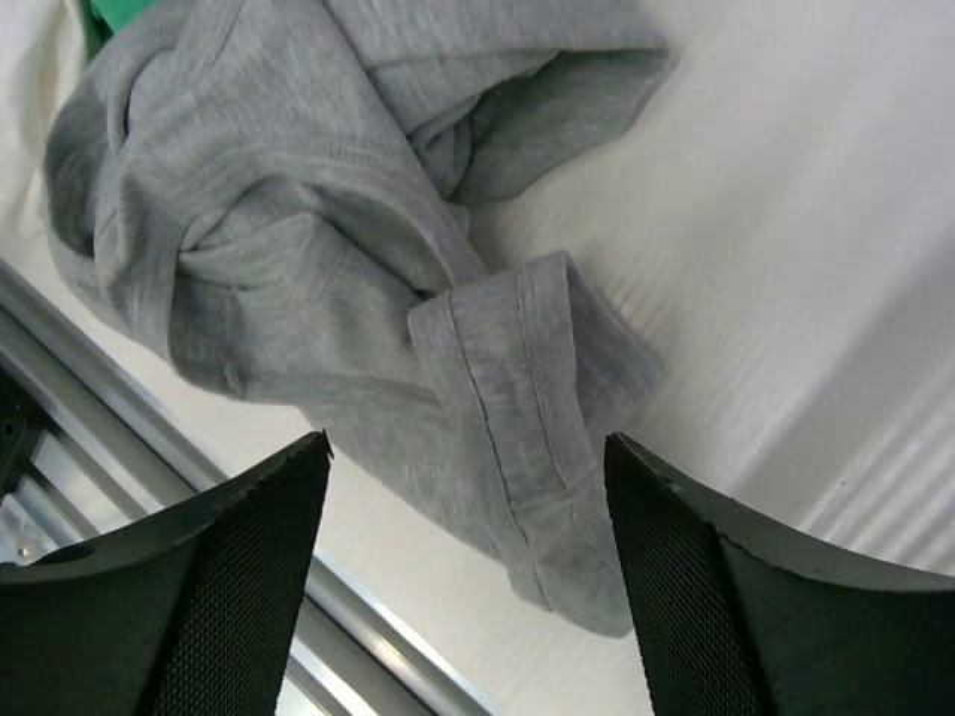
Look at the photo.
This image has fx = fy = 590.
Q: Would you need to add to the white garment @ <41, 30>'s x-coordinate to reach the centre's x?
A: Yes.
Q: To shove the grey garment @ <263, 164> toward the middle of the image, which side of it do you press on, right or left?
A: Left.
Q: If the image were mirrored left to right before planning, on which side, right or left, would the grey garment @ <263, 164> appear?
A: Right.
